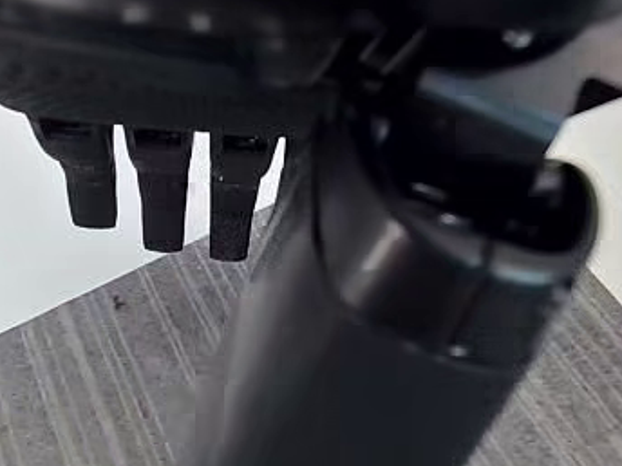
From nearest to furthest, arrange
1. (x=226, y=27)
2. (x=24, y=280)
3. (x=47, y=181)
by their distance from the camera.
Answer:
(x=226, y=27), (x=47, y=181), (x=24, y=280)

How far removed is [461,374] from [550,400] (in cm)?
64.8

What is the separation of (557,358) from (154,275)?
0.508m

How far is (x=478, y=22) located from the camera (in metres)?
0.055

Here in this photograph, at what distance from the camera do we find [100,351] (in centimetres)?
68.1

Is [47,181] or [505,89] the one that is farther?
[47,181]

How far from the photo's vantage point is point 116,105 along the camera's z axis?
72mm

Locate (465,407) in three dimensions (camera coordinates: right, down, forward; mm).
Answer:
(18, 20, 65)

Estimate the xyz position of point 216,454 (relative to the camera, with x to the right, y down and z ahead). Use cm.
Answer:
(-1.3, 3.0, 7.3)

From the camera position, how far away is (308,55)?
0.058 meters

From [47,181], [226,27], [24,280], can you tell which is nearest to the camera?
[226,27]

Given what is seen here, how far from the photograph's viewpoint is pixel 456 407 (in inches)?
2.56

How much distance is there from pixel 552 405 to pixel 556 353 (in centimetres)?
6.3

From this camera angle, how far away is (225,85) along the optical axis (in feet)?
0.205

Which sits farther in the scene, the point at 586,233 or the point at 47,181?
the point at 47,181

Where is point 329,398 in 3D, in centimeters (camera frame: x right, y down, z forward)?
(0.2, 2.0, 6.5)

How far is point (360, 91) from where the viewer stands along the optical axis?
0.061 meters

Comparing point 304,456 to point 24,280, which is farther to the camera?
point 24,280

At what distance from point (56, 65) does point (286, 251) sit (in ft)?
0.112

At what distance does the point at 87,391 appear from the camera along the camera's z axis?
65.4 cm

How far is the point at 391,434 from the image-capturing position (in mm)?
67
